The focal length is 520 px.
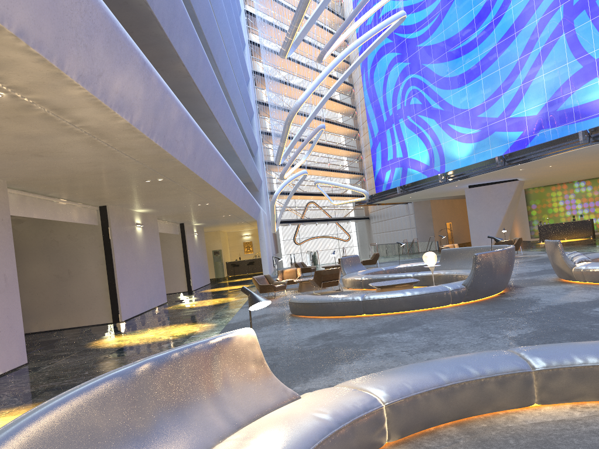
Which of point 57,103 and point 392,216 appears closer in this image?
point 57,103

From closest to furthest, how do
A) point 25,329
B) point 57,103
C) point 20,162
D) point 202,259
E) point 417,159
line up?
point 57,103 → point 20,162 → point 25,329 → point 202,259 → point 417,159

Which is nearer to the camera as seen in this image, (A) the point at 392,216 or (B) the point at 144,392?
(B) the point at 144,392

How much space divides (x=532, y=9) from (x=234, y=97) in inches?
569

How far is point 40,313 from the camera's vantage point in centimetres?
1506

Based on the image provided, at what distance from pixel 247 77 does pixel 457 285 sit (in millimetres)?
30610

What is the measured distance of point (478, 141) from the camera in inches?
1132

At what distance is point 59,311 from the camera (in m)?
15.1

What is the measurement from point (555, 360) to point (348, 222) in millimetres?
56012

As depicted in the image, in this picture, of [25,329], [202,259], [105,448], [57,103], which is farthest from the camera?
[202,259]

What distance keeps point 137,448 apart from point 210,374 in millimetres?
837

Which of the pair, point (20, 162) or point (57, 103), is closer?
point (57, 103)

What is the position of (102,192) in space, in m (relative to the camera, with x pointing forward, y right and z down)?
(12.67, -4.81, -1.21)

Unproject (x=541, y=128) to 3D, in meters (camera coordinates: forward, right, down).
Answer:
(24.42, 11.39, -5.34)

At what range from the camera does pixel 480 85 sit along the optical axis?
28.1 m

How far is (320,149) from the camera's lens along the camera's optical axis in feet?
180

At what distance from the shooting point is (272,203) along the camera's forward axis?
32.1 meters

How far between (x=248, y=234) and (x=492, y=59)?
75.6 ft

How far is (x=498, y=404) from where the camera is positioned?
4.14 meters

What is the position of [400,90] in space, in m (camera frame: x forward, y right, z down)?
(35.95, 7.00, -10.50)

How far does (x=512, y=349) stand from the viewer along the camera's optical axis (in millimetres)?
4632

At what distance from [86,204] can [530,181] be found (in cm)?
2893

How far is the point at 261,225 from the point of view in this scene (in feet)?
103
